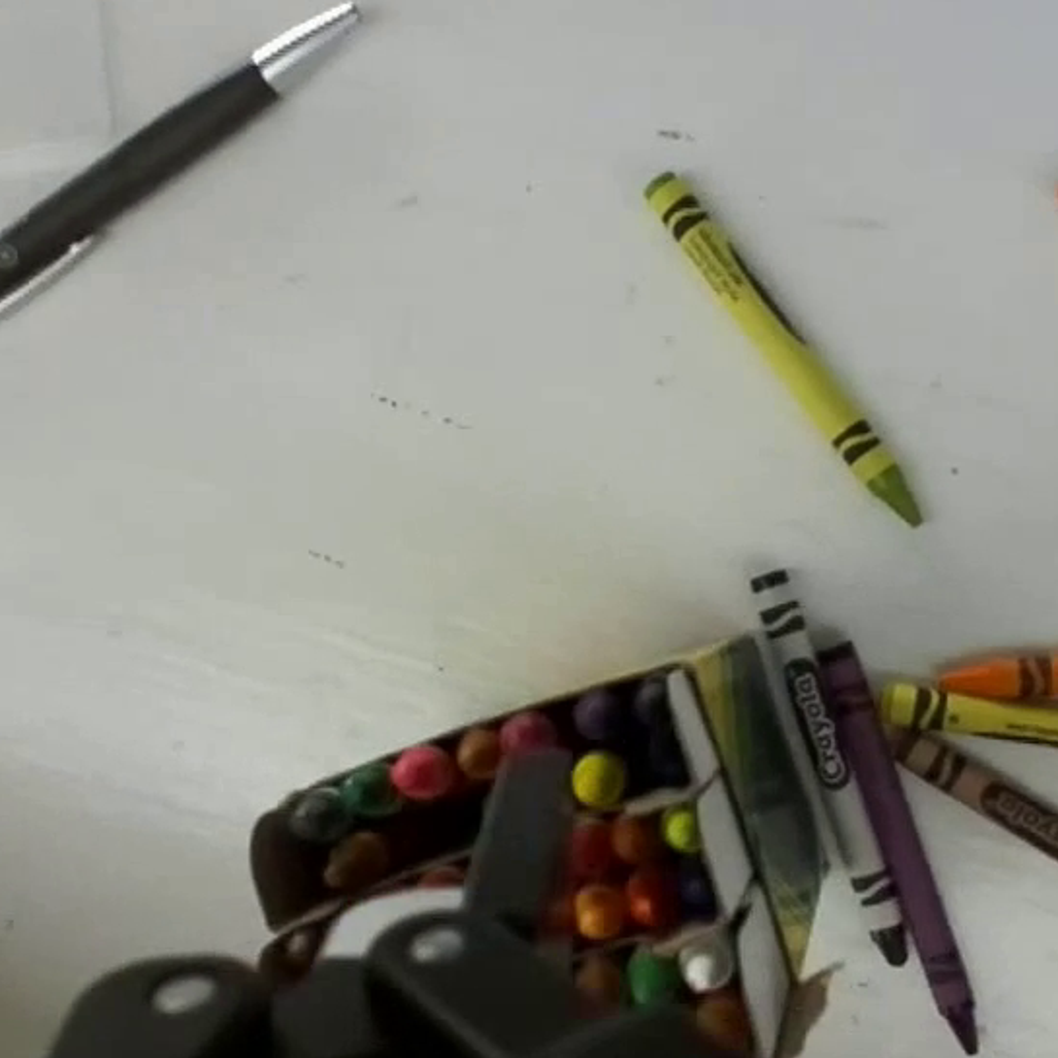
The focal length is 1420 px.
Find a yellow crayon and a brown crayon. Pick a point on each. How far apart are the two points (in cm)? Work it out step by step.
Yellow crayon: pixel (676, 208), depth ≈ 30.2 cm
Brown crayon: pixel (1022, 816), depth ≈ 29.6 cm
Gap across the image ≈ 14.7 cm
Depth gap = 30.2 − 29.6 = 0.6 cm
Distance = √(gap across the image² + depth gap²) = √(14.7² + 0.6²) = 14.7 cm
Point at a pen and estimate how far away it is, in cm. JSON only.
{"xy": [47, 243], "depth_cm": 32.2}
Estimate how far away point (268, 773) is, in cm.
32.9
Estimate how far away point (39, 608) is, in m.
0.335
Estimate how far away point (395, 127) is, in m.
0.317
